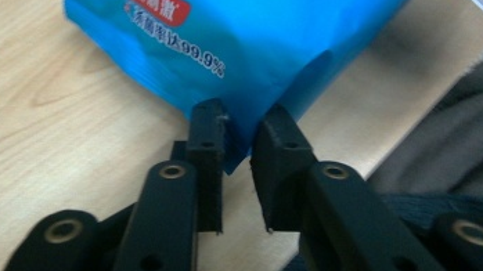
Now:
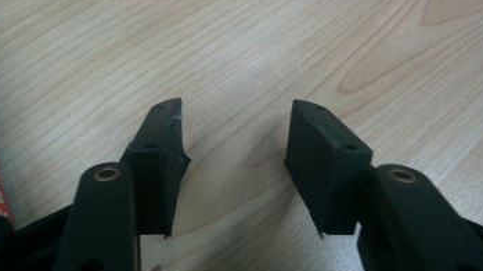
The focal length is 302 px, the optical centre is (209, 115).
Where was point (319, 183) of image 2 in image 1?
on the gripper
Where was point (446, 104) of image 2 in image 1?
out of view
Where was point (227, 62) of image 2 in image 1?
out of view
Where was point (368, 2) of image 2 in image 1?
out of view
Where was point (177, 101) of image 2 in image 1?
on the gripper
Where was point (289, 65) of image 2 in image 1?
out of view
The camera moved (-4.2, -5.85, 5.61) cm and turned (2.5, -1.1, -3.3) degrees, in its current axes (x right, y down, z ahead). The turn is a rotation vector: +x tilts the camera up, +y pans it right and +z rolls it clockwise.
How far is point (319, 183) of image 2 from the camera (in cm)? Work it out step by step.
Same point in image 1: it moves with the camera, so can't triangulate
Estimated depth ≈ 7.6 cm
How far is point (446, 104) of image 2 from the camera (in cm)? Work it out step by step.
Same point in image 1: out of view, so can't triangulate
Estimated depth ≈ 11.9 cm
